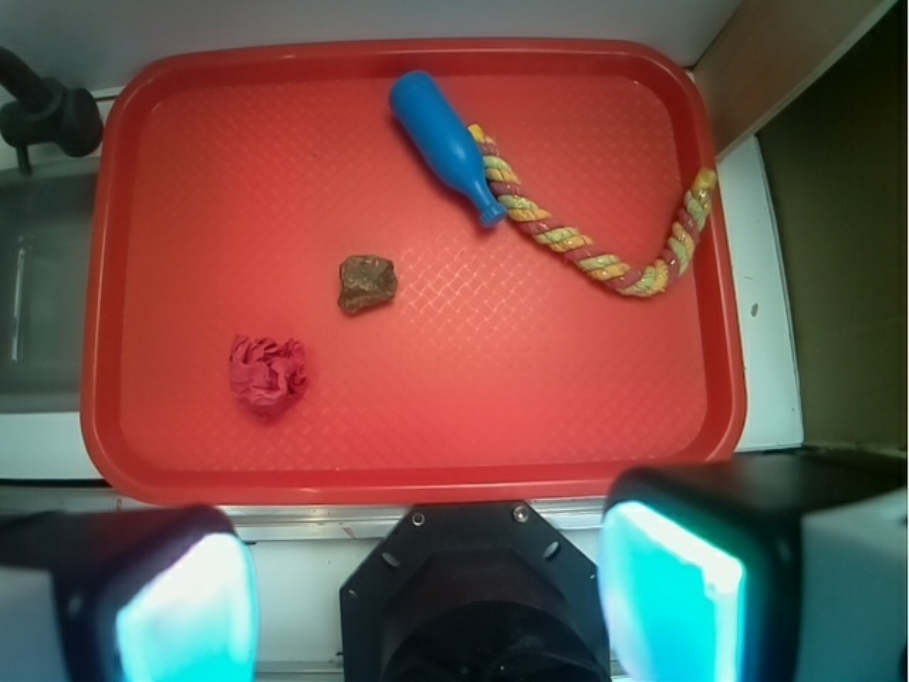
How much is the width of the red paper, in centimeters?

4.4 centimetres

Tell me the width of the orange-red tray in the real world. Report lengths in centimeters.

40.8 centimetres

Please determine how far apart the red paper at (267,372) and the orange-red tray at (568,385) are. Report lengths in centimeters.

18.1 centimetres

